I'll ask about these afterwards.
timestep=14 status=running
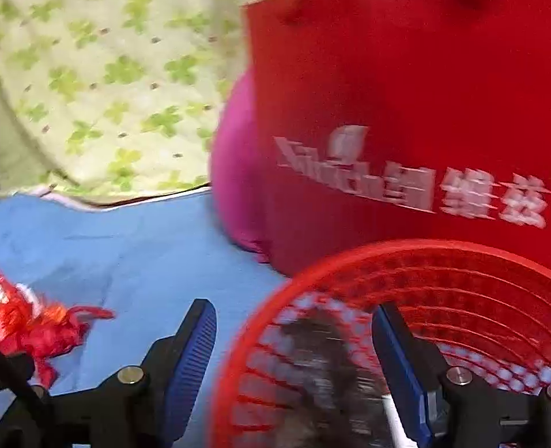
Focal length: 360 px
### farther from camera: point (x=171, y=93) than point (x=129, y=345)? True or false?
true

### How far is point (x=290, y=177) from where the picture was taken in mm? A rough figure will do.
Point (x=290, y=177) sits about 353 mm away.

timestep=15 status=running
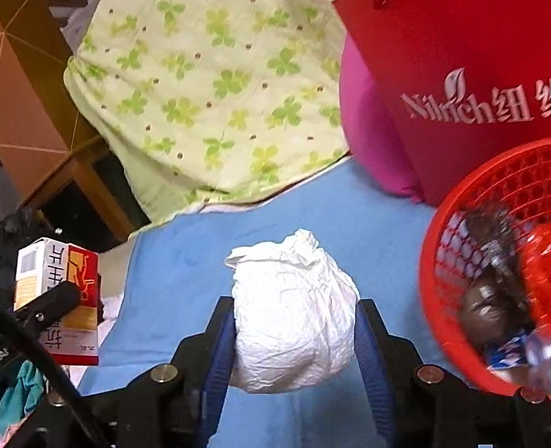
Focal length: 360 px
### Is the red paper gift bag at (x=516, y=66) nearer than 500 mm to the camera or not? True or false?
true

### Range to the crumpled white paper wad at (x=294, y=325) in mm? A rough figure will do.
Approximately 115 mm.

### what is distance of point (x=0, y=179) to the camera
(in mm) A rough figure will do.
The camera is 3610 mm from point (x=0, y=179).

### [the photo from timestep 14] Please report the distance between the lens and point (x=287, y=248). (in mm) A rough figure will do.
Estimated at 417 mm.

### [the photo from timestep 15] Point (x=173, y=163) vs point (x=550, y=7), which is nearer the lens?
Looks like point (x=550, y=7).

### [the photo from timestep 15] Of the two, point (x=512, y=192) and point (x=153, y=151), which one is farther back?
Looks like point (x=153, y=151).

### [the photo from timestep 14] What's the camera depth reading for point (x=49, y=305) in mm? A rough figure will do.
382 mm, roughly.

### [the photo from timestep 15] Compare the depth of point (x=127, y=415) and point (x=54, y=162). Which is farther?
That's point (x=54, y=162).

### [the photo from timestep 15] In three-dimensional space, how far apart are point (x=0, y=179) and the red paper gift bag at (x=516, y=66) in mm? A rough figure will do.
That's roughly 5130 mm.

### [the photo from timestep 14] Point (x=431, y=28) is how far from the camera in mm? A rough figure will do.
I'd estimate 180 mm.

